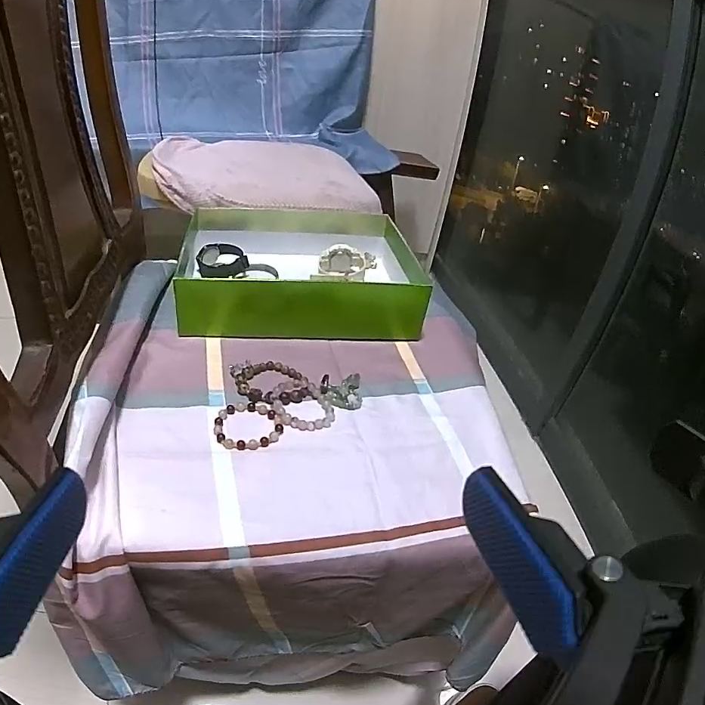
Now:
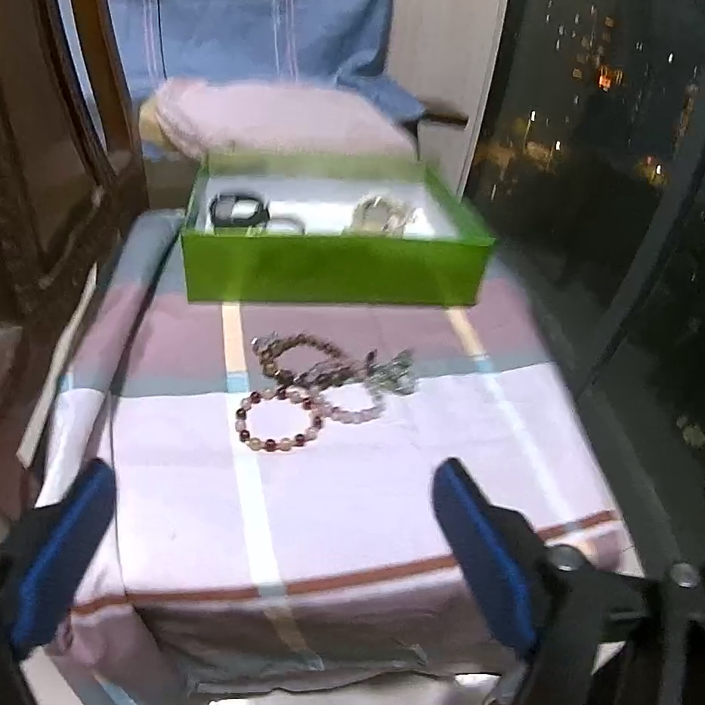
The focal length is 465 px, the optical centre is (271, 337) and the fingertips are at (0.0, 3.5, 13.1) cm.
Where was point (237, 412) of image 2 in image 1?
[215, 420]
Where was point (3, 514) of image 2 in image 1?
[32, 483]
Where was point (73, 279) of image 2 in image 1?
[88, 314]
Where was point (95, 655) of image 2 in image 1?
[96, 611]
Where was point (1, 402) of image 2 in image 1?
[38, 399]
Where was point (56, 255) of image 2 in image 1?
[76, 294]
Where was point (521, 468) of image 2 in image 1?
[450, 469]
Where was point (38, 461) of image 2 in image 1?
[58, 449]
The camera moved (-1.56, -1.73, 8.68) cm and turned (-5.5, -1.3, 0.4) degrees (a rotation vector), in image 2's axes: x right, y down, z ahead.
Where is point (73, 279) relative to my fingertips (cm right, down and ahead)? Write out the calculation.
In image 1: (88, 314)
Lens distortion: noticeable, but triangulation still works here
Corrected for the turn = (88, 314) rotated by (5.5, 1.3, -0.4) degrees = (98, 271)
Shift in x = 98 - 73 = 25 px
Pixels from centre = 98 - 271 = -173 px
Depth = (focal length * move right - pixels from centre * move ahead) / shift = (465 * (-1.56) - (-173) * 8.68) / 25 = (-725.4 - (-1501.64)) / 25 = 776.24 / 25 = 31.0 cm
Right of the camera ~ -14.2 cm
Down from the camera ~ -4.1 cm
From the fingertips = (right, down, depth) - fingertips = (-14.2, -4.1, 31.0) - (0.0, 3.5, 13.1) = (-14.2, -7.6, 17.9) cm
Is that point where the fingertips would close? no
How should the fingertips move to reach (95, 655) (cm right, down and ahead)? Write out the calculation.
In image 1: (96, 611)
Lens distortion: too large to triangulate
Estimated depth ~ 22.8 cm
Right of the camera ~ -11.2 cm
Down from the camera ~ 20.2 cm
From the fingertips = (right, down, depth) - fingertips = (-11.2, 20.2, 22.8) - (0.0, 3.5, 13.1) = (-11.2, 16.7, 9.7) cm
Is that point where the fingertips would close? no
